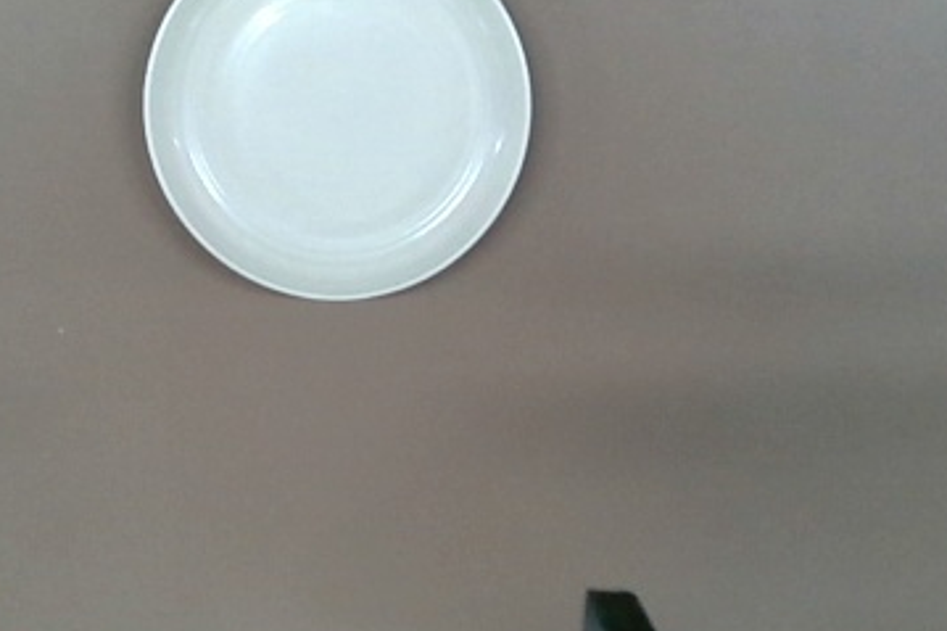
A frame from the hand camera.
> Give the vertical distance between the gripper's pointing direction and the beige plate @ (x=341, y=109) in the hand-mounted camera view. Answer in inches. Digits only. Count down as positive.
-3.4
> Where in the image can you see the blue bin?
no blue bin visible
